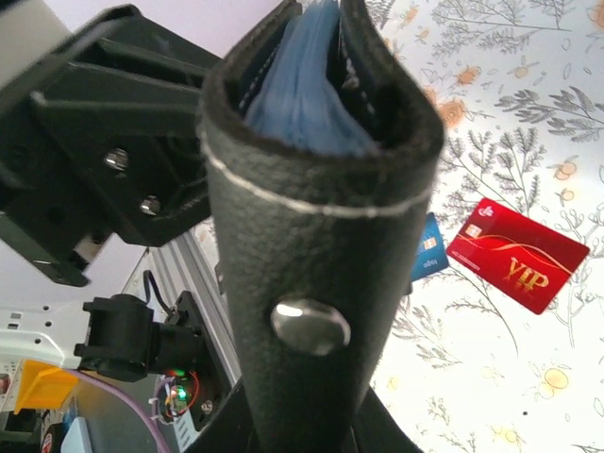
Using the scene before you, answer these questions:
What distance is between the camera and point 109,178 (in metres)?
0.134

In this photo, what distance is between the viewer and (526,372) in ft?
0.852

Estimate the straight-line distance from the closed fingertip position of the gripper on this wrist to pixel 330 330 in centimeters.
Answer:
5.7

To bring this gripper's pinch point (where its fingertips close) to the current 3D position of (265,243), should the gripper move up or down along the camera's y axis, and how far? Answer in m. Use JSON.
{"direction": "up", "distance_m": 0.033}

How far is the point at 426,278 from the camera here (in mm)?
334

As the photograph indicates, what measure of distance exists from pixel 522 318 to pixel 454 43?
0.267m

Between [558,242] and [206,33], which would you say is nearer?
[558,242]

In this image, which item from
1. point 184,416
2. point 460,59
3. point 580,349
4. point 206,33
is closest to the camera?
point 580,349

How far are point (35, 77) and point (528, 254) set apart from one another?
0.970ft

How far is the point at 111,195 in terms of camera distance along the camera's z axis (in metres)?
0.138

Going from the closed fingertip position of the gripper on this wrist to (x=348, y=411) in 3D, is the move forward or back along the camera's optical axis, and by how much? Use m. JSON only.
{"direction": "back", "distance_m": 0.039}

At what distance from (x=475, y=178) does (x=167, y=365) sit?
39.6cm

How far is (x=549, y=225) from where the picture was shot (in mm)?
278

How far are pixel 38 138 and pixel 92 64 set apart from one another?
31mm

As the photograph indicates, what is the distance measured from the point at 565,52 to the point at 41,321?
20.75 inches

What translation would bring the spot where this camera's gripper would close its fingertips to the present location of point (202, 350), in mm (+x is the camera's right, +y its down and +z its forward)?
(-128, 124, 419)

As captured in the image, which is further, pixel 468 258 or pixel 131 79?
pixel 468 258

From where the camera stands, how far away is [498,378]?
270mm

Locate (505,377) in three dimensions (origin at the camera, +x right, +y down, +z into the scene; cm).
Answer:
(13.5, 10.0, 26.8)

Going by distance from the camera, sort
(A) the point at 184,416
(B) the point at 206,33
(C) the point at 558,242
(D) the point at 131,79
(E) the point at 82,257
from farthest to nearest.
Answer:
(B) the point at 206,33, (A) the point at 184,416, (C) the point at 558,242, (E) the point at 82,257, (D) the point at 131,79

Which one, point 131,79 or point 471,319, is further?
point 471,319

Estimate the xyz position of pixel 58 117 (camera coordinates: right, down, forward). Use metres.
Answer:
(-0.070, -0.031, 0.116)

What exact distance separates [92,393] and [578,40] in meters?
0.875

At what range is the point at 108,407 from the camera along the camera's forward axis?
68.2cm

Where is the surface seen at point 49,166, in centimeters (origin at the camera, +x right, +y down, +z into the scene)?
(-7.9, -1.9, 12.5)

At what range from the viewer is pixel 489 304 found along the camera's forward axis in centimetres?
29.0

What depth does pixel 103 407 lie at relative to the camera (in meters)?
0.694
